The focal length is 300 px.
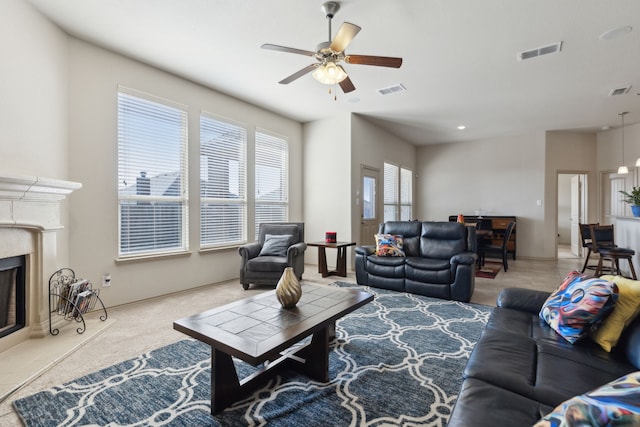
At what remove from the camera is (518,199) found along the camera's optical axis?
7211mm

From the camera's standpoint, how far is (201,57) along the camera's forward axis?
11.8 ft

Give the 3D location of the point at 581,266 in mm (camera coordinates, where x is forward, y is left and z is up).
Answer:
(6105, -5370, -1088)

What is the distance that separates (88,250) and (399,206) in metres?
6.52

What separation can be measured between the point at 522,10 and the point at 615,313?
2.65m

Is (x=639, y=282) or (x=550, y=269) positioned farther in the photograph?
(x=550, y=269)

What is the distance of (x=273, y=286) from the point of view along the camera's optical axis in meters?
4.37

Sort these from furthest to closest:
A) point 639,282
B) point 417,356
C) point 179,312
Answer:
point 179,312
point 417,356
point 639,282

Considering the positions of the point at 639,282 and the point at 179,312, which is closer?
the point at 639,282

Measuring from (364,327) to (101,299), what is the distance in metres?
2.97

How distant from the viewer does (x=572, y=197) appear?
814cm

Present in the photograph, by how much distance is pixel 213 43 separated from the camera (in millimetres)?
3289

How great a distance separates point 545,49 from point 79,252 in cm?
563

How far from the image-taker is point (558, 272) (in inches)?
217

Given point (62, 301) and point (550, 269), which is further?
point (550, 269)

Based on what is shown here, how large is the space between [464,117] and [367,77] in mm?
2841

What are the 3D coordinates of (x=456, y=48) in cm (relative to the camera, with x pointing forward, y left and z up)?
(335, -154, 186)

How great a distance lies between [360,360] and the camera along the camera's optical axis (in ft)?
7.39

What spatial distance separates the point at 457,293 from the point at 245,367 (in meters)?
2.70

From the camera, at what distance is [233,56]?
11.7ft

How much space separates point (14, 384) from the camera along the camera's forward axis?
1907mm

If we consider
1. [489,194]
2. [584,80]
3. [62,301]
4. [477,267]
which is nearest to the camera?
[62,301]

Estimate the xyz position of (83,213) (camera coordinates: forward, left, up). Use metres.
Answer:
(3.27, 2.60, 0.00)
